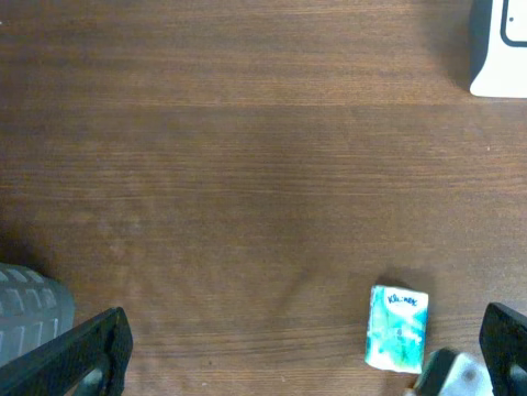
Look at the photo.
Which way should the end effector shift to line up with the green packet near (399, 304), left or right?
Right.
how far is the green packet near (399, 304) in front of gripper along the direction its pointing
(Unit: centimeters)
19.5 centimeters.
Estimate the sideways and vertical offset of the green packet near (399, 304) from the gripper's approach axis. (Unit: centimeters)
Right by 8.8 centimeters, down by 17.2 centimeters.
